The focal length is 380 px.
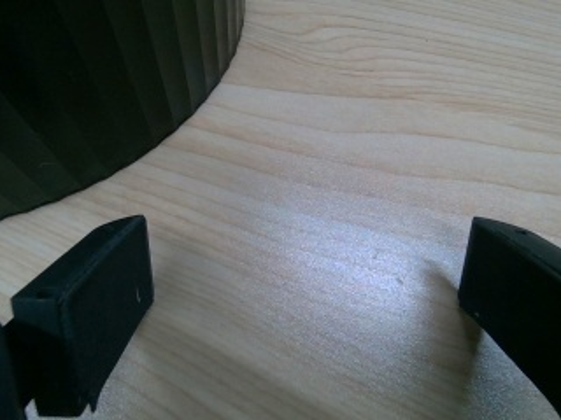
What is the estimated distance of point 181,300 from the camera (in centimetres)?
9.9

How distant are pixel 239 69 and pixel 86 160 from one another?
2.52 inches

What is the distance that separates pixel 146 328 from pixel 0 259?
0.047m

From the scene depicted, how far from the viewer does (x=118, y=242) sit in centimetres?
7.2

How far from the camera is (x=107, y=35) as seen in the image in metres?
0.085

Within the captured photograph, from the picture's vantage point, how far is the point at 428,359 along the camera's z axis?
0.093 m

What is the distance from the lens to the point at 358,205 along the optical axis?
0.371 feet

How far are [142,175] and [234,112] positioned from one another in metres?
0.037

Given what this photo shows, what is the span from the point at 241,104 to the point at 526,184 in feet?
0.311

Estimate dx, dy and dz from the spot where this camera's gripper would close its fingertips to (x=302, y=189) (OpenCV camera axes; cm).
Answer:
(0.0, -1.3, 0.3)

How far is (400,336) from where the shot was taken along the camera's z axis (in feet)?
0.314

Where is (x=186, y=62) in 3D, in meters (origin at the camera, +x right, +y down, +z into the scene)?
(-0.028, -0.044, 0.112)

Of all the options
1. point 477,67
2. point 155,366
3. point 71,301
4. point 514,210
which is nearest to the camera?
point 71,301

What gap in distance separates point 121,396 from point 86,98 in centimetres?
7.1

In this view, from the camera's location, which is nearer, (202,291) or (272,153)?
(202,291)

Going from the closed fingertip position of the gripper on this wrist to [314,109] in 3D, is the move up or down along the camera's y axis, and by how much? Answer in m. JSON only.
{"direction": "up", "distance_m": 0.041}

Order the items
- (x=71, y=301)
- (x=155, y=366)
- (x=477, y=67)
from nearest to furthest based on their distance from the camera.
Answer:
(x=71, y=301)
(x=155, y=366)
(x=477, y=67)

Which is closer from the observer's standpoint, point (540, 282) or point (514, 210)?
point (540, 282)

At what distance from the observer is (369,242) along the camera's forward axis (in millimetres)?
108

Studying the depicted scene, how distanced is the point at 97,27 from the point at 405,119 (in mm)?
95

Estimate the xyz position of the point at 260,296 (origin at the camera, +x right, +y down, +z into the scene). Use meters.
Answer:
(-0.005, 0.023, 0.099)

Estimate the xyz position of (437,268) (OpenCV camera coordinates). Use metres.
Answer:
(0.043, 0.016, 0.104)

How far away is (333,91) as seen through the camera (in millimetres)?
134

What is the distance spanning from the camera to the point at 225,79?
0.136m

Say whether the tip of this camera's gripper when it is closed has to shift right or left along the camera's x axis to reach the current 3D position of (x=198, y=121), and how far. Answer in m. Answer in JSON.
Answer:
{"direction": "left", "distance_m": 0.034}

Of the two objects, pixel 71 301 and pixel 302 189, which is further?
pixel 302 189

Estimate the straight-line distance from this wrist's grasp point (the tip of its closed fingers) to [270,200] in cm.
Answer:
1.3
